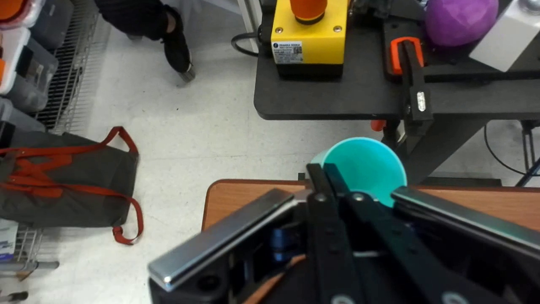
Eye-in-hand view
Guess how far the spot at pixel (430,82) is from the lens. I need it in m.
Somewhere near 0.319 m.
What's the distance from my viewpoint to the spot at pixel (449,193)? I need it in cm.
Its depth is about 27.6 cm.
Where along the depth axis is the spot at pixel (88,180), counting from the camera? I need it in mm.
It's roughly 1022 mm from the lens.
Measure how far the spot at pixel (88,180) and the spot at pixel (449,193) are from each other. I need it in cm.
My estimate is 106.3 cm.
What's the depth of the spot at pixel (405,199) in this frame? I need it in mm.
It's about 123 mm away.
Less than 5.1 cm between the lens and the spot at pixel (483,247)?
no
